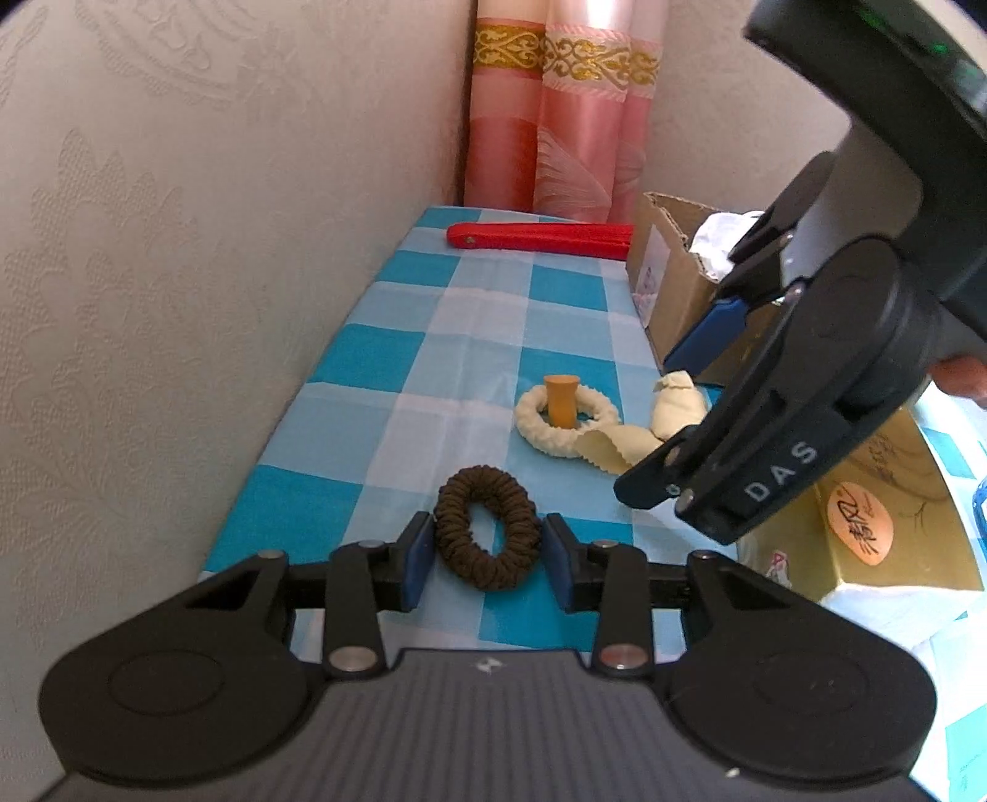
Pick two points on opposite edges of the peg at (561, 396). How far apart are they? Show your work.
Physical size: about 2.4 cm
Edges: (561, 375), (561, 428)
Size in pixels = 428 - 375 = 53 px
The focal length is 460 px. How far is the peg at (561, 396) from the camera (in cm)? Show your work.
Distance = focal length * physical size / size in pixels = 460 * 2.4 / 53 = 20.8 cm
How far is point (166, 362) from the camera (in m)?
0.122
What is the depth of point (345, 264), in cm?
25.8
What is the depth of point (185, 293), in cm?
12.5
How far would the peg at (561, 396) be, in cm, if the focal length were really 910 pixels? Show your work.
Distance = focal length * physical size / size in pixels = 910 * 2.4 / 53 = 41.2 cm
